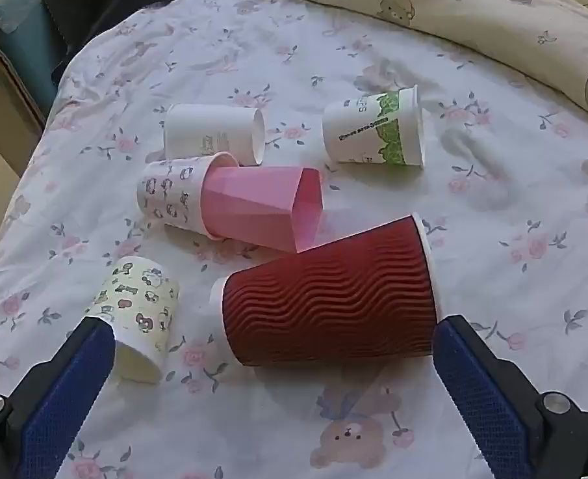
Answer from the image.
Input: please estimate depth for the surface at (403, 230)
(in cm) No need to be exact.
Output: About 22cm.
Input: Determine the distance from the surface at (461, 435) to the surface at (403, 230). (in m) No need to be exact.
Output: About 0.13m.
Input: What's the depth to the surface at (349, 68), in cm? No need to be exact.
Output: About 45cm.
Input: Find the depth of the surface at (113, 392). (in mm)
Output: About 263mm.
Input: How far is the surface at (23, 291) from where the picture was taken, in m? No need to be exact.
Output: About 0.32m.
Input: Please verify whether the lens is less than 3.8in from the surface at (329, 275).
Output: No.
